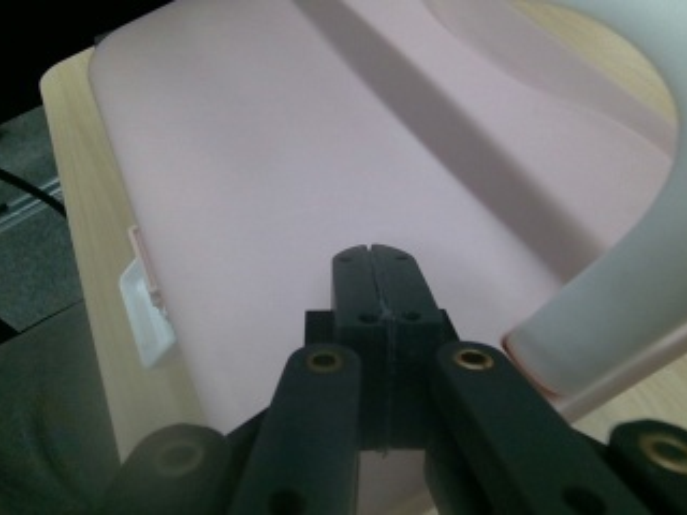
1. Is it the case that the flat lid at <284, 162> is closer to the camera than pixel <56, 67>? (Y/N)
Y.
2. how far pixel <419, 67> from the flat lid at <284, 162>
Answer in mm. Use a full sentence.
The Euclidean distance from pixel <419, 67> to the flat lid at <284, 162> measures 57 mm.
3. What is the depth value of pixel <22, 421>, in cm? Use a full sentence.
The camera sees pixel <22, 421> at a depth of 35.0 cm.
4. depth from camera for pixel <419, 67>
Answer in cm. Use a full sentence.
Along the camera's viewing axis, pixel <419, 67> is 15.3 cm out.
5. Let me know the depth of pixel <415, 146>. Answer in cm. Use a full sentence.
Pixel <415, 146> is at a depth of 12.8 cm.
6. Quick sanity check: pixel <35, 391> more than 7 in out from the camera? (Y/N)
Y.
